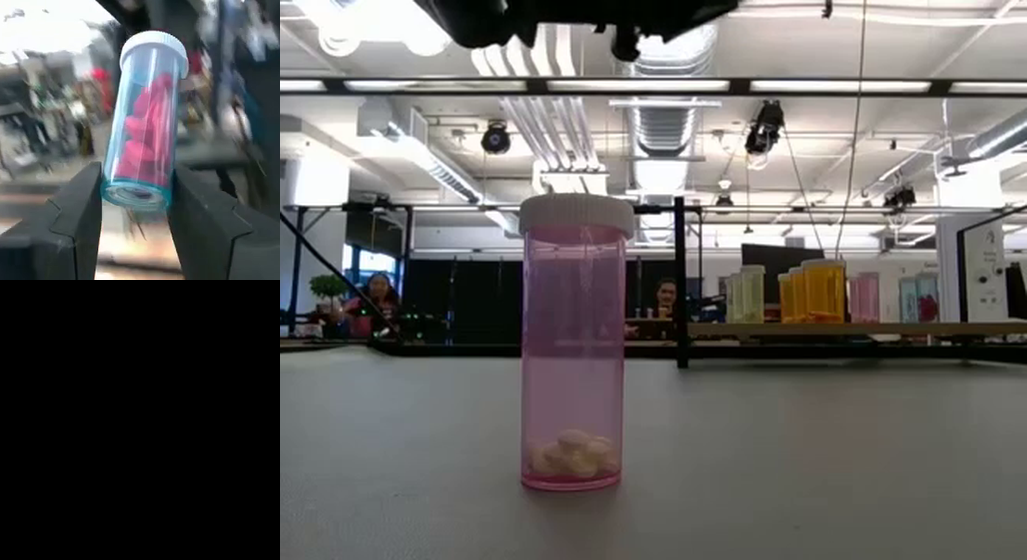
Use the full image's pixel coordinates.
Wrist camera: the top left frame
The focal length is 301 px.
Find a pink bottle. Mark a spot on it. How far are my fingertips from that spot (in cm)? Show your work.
Where the fingertips would meet: pixel (134, 176), depth ≈ 11.0 cm
Pink bottle: pixel (145, 134), depth ≈ 9.6 cm
Ahead = object depth − fingertip depth = 9.6 − 11.0 = -1.4 cm
Right of the fingertips ≈ 0.2 cm
Down from the fingertips ≈ -1.5 cm
Total distance = √(ahead² + right² + down²) = √((-1.4)² + 0.2² + (-1.5)²) = 2.1 cm
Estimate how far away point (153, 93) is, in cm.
10.2
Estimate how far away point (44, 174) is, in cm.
409.1
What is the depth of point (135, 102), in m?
0.102
